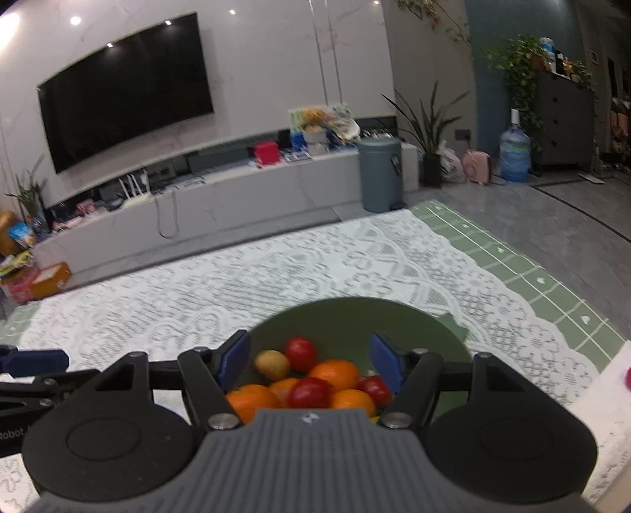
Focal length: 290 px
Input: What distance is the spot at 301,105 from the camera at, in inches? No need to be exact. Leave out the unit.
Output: 66
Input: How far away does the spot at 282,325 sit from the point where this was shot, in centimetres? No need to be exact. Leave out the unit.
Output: 26
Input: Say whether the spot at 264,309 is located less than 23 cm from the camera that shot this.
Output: no
